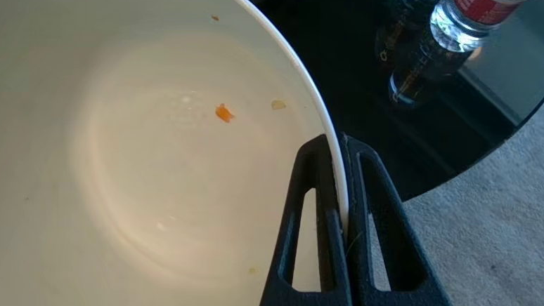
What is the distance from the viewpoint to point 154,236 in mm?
175

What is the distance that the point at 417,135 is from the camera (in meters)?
0.452

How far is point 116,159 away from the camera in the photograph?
0.174m

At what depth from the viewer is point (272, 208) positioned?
16.4cm

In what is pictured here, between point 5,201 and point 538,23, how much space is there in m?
0.563

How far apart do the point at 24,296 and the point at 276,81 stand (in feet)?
0.344

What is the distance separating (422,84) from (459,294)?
1.797 ft

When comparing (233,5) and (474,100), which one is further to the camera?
(474,100)

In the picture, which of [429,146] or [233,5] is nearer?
[233,5]

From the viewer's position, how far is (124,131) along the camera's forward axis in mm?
171

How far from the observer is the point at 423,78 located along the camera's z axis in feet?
1.568

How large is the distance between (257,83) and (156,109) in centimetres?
4.1

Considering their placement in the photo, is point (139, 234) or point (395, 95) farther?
point (395, 95)

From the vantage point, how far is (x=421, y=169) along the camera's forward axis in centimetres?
44.1

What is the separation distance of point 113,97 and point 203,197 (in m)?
0.048

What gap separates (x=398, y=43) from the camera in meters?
0.491

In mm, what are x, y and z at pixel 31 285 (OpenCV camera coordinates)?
(-77, 43, 149)

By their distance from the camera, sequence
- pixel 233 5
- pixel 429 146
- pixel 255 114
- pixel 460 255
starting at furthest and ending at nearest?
pixel 460 255, pixel 429 146, pixel 255 114, pixel 233 5

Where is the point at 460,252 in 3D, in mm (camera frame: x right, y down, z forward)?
(373, 197, 872)

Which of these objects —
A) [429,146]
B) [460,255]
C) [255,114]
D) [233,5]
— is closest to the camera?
[233,5]

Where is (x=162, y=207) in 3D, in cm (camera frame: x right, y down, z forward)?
(-4.1, 2.1, 17.5)

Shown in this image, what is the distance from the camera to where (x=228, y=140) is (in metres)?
0.165

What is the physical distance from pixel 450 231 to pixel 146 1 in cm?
86.8
